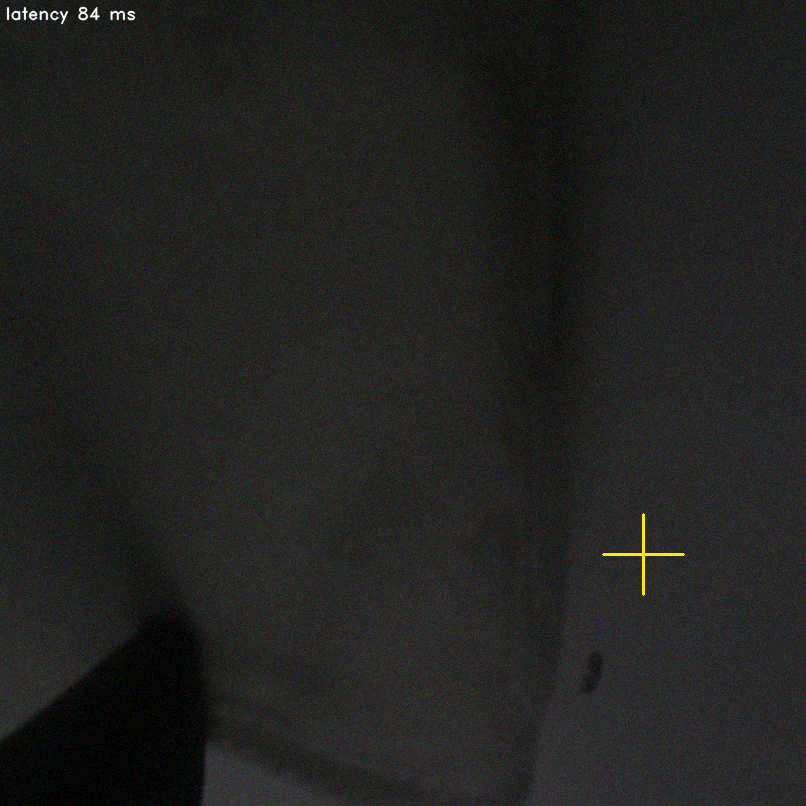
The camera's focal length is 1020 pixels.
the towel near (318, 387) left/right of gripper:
left
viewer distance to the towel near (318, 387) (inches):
4.1
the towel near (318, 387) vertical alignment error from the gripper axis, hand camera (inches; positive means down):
-1.5
